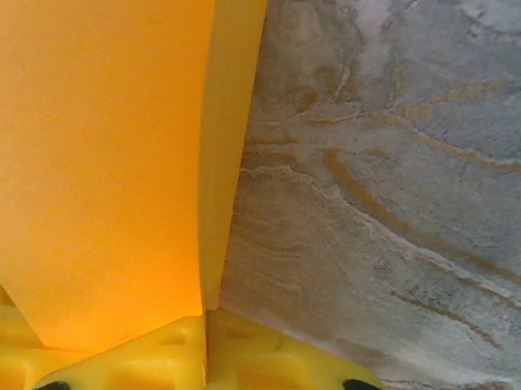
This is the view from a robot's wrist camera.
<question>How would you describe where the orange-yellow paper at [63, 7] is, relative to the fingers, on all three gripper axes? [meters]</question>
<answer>left by 0.030 m / up by 0.064 m / forward by 0.027 m</answer>
